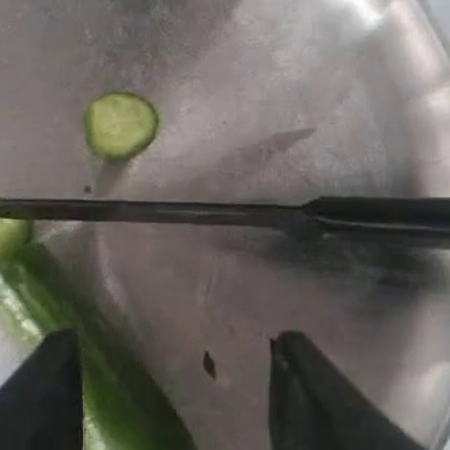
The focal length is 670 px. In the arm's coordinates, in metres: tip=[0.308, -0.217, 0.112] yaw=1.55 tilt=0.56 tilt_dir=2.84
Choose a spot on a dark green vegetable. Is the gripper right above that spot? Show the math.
Dark green vegetable: at (124, 416)
Spot straight below the gripper: (131, 360)
Error right in the image ~ -0.003 m
Error up in the image ~ -0.013 m
Image right, in the arm's axes = (cos(yaw), sin(yaw)) = (cos(1.55), sin(1.55)) = (0.021, 1.000)
Image up, in the arm's axes = (-sin(yaw), cos(yaw)) = (-1.000, 0.021)
Move = error right * image right + error up * image up = -0.003 * (0.021, 1.000) + (-0.013) * (-1.000, 0.021) = (0.013, -0.003) m
Goal = tip + move = (0.308, -0.217) + (0.013, -0.003) = (0.321, -0.220) m
Distance to move = sqrt(0.013**2 + (-0.003)**2) = 0.013 m
Lined up (within 0.02 m)? 0.013 < 0.02, so yes
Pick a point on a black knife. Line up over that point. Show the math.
Black knife: at (105, 211)
Spot straight below the gripper: (131, 360)
Error right in the image ~ -0.007 m
Error up in the image ~ 0.045 m
Image right, in the arm's axes = (cos(yaw), sin(yaw)) = (cos(1.55), sin(1.55)) = (0.021, 1.000)
Image up, in the arm's axes = (-sin(yaw), cos(yaw)) = (-1.000, 0.021)
Move = error right * image right + error up * image up = -0.007 * (0.021, 1.000) + 0.045 * (-1.000, 0.021) = (-0.045, -0.006) m
Goal = tip + move = (0.308, -0.217) + (-0.045, -0.006) = (0.263, -0.223) m
Distance to move = sqrt((-0.045)**2 + (-0.006)**2) = 0.045 m
Lined up before moving (within 0.02 m)? 0.045 >= 0.02, so no
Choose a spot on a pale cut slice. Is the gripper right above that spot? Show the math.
Pale cut slice: at (121, 123)
Spot straight below the gripper: (131, 360)
Error right in the image ~ -0.002 m
Error up in the image ~ 0.072 m
Image right, in the arm's axes = (cos(yaw), sin(yaw)) = (cos(1.55), sin(1.55)) = (0.021, 1.000)
Image up, in the arm's axes = (-sin(yaw), cos(yaw)) = (-1.000, 0.021)
Move = error right * image right + error up * image up = -0.002 * (0.021, 1.000) + 0.072 * (-1.000, 0.021) = (-0.072, 0.000) m
Goal = tip + move = (0.308, -0.217) + (-0.072, 0.000) = (0.236, -0.217) m
Distance to move = sqrt((-0.072)**2 + 0.000**2) = 0.072 m
Lined up (within 0.02 m)? 0.072 >= 0.02, so no
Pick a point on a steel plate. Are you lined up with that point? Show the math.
Steel plate: at (375, 56)
Spot straight below the gripper: (131, 360)
Error right in the image ~ 0.084 m
Error up in the image ~ 0.101 m
Image right, in the arm's axes = (cos(yaw), sin(yaw)) = (cos(1.55), sin(1.55)) = (0.021, 1.000)
Image up, in the arm's axes = (-sin(yaw), cos(yaw)) = (-1.000, 0.021)
Move = error right * image right + error up * image up = 0.084 * (0.021, 1.000) + 0.101 * (-1.000, 0.021) = (-0.099, 0.086) m
Goal = tip + move = (0.308, -0.217) + (-0.099, 0.086) = (0.209, -0.131) m
Distance to move = sqrt((-0.099)**2 + 0.086**2) = 0.131 m
Lined up (within 0.02 m)? 0.131 >= 0.02, so no
